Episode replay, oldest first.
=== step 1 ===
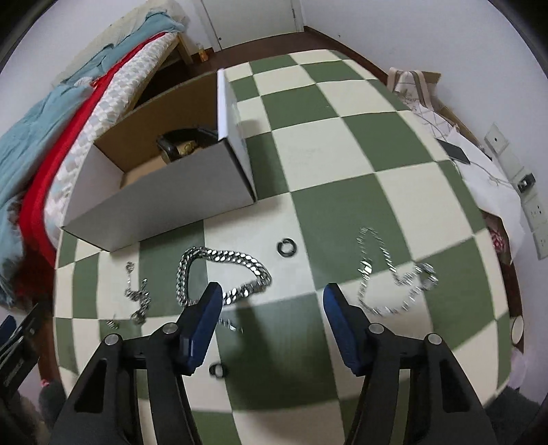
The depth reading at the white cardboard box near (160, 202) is 139 millimetres.
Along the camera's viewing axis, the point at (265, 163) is 184 millimetres out.
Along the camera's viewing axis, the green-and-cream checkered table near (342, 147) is 177 millimetres out.
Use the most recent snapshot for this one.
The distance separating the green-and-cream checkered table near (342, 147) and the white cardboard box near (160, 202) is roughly 162 millimetres.
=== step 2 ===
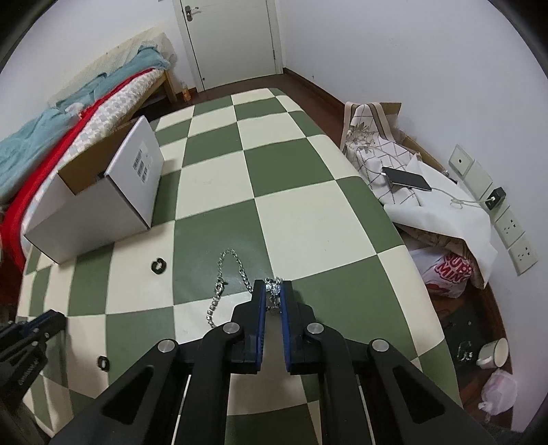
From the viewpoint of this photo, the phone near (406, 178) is 501 millimetres away.
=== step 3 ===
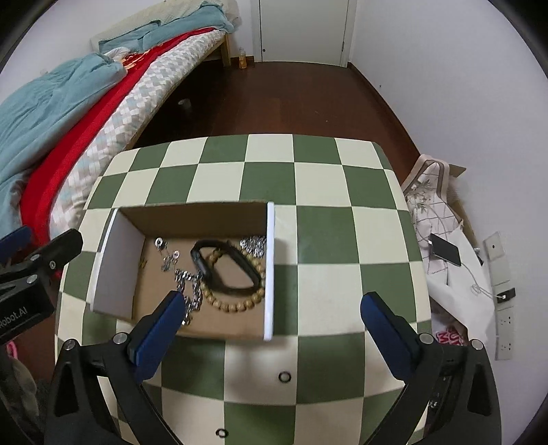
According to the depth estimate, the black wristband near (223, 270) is 234 millimetres from the camera.
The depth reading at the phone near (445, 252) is 485 millimetres.
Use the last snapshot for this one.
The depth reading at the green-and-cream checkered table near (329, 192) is 284 millimetres.
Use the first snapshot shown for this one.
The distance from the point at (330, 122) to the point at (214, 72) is 128 millimetres.
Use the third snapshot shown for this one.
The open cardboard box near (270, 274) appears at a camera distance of 160 millimetres.
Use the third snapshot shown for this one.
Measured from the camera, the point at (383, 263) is 236 millimetres away.
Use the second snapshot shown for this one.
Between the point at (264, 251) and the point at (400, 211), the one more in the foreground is the point at (264, 251).
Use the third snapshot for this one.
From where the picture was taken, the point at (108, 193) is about 295 millimetres away.
